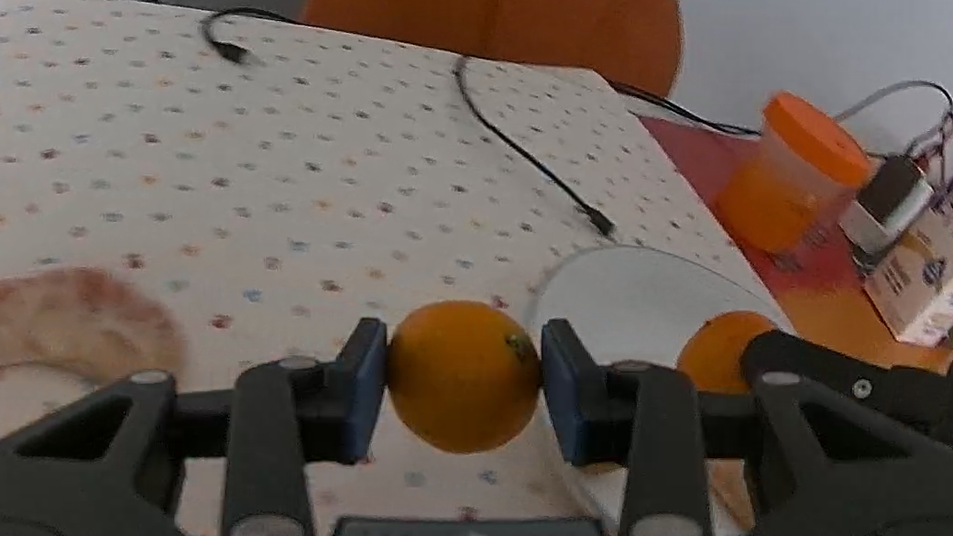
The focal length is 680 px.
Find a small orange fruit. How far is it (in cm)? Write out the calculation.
Position in the image: (463, 365)
Endpoints: (464, 301), (464, 453)
Apparent span = 453 - 301 = 152 px
Physical span ~ 3.2 cm
Depth = focal length * physical span / apparent span = 680 * 3.2 / 152 = 14.3 cm
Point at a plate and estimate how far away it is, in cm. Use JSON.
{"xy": [636, 303], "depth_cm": 34.6}
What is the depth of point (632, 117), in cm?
60.1
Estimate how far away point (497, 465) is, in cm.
25.8
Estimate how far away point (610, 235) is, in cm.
43.4
